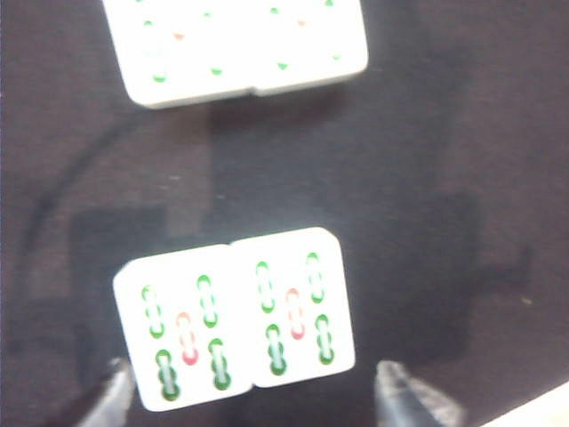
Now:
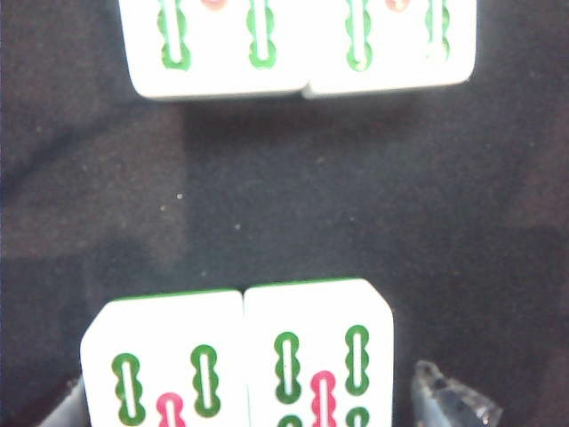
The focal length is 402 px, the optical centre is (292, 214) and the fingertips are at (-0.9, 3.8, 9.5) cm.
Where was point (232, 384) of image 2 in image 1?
[226, 302]
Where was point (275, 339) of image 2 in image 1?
[255, 268]
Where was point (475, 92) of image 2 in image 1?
[382, 77]
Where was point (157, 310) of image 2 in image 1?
[168, 258]
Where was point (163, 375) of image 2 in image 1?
[177, 299]
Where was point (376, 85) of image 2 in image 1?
[300, 79]
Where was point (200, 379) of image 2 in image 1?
[203, 300]
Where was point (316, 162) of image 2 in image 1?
[273, 143]
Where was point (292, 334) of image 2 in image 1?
[266, 263]
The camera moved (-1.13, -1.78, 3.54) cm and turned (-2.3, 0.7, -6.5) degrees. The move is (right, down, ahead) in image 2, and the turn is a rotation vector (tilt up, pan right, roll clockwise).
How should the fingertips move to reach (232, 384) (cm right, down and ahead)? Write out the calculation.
In image 1: (226, 302)
Lens distortion: small
Without the rotation = (226, 302) rotated by (2.3, -0.7, 6.5) degrees = (213, 277)
Disparity in y = 277 - 384 = -107 px
Pixels from centre = 277 - 214 = 63 px
Depth = (focal length * move down - pixels from centre * move ahead) / disparity = (402 * (-1.78) - 63 * 3.54) / (-107) = (-715.56 - 223.02) / (-107) = -938.58 / (-107) = 8.8 cm
Right of the camera = (x - centre x) * depth / focal length = (232 - 292) * 8.8 / 402 = -1.3 cm
Down from the camera = (y - centre y) * depth / focal length = (384 - 214) * 8.8 / 402 = 3.7 cm
Offset = (right, down, depth) - fingertips = (-1.3, 3.7, 8.8) - (-0.9, 3.8, 9.5) = (-0.4, -0.1, -0.7) cm
Between the fingers? yes
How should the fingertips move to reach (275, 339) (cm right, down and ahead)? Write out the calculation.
In image 1: (255, 268)
Lens distortion: small
Without the rotation = (255, 268) rotated by (2.3, -0.7, 6.5) degrees = (245, 247)
Disparity in y = 247 - 339 = -92 px
Pixels from centre = 247 - 214 = 33 px
Depth = (focal length * move down - pixels from centre * move ahead) / disparity = (402 * (-1.78) - 33 * 3.54) / (-92) = (-715.56 - 116.82) / (-92) = -832.38 / (-92) = 9.0 cm
Right of the camera = (x - centre x) * depth / focal length = (275 - 292) * 9.0 / 402 = -0.4 cm
Down from the camera = (y - centre y) * depth / focal length = (339 - 214) * 9.0 / 402 = 2.8 cm
Offset = (right, down, depth) - fingertips = (-0.4, 2.8, 9.0) - (-0.9, 3.8, 9.5) = (0.5, -1.0, -0.5) cm
Between the fingers? maybe
